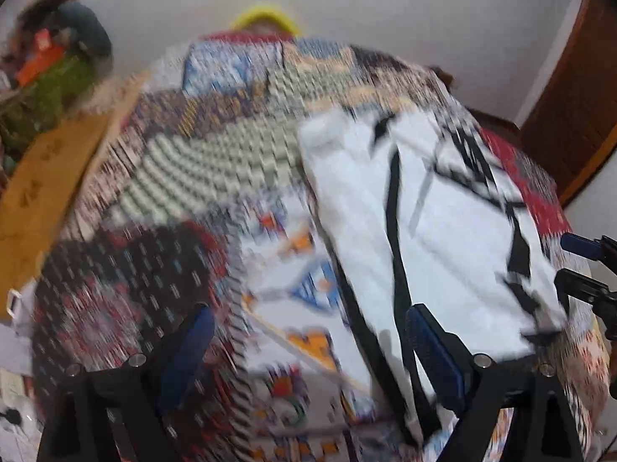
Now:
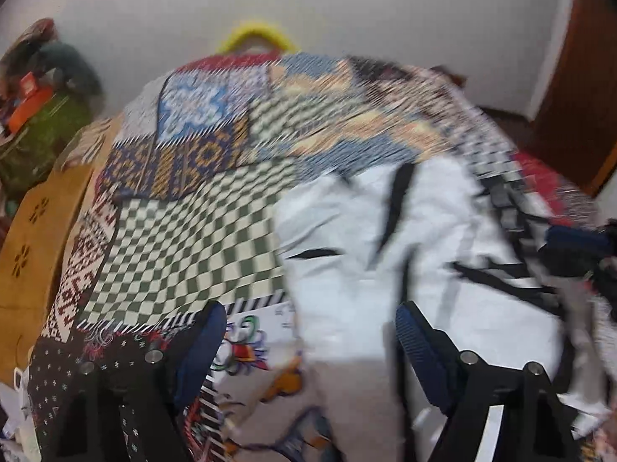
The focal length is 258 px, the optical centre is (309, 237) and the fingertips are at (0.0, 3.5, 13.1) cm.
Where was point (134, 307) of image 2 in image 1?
[165, 212]
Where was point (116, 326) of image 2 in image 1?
[147, 225]
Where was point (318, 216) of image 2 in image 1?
[331, 129]
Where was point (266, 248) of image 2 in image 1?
[286, 160]
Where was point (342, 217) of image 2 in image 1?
[346, 131]
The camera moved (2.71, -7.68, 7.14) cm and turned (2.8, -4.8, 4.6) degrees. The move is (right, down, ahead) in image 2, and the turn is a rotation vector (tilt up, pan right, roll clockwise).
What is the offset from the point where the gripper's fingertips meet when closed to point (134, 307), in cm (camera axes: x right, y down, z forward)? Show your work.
Same point in image 1: (165, 212)
Lens distortion: too large to triangulate
Depth ~ 20.8 cm
Right of the camera ~ -17.4 cm
Down from the camera ~ 7.0 cm
Offset = (right, down, depth) - fingertips = (-17.4, 7.0, 20.8) - (0.0, 3.5, 13.1) = (-17.4, 3.5, 7.7) cm
Between the fingers? no
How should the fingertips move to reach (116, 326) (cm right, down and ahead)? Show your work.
Same point in image 1: (147, 225)
Lens distortion: too large to triangulate
Depth ~ 18.8 cm
Right of the camera ~ -18.7 cm
Down from the camera ~ 8.6 cm
Offset = (right, down, depth) - fingertips = (-18.7, 8.6, 18.8) - (0.0, 3.5, 13.1) = (-18.7, 5.1, 5.7) cm
Between the fingers? no
